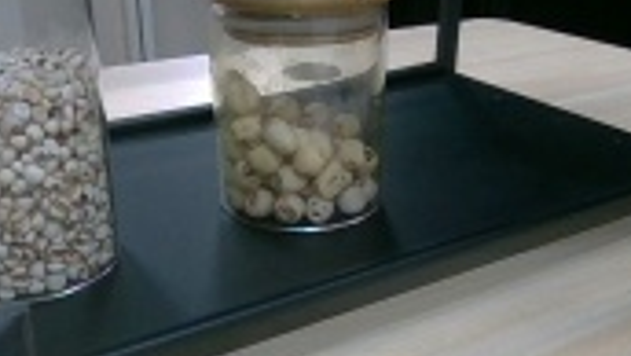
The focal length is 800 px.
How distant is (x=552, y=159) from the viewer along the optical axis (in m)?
0.408

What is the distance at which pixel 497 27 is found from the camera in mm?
777

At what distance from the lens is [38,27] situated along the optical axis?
0.245 m

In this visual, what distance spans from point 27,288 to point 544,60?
49.9 cm

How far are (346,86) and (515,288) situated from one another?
10.1 cm

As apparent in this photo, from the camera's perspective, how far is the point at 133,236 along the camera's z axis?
320 millimetres

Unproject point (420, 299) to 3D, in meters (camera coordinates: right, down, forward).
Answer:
(0.039, 0.045, 0.294)

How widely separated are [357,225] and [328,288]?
0.220ft

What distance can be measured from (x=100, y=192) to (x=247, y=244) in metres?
0.063

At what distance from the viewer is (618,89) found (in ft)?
1.864

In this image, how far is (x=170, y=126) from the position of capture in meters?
0.444

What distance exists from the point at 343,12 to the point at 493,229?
0.100m

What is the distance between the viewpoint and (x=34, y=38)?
24.5 cm

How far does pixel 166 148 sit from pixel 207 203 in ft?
0.251

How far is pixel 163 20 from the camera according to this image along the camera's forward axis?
6.163 feet

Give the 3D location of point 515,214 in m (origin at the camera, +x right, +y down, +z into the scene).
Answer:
(0.087, 0.016, 0.344)

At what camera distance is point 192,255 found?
1.006 ft

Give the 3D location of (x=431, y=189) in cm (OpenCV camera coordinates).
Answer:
(5.4, 0.6, 36.9)
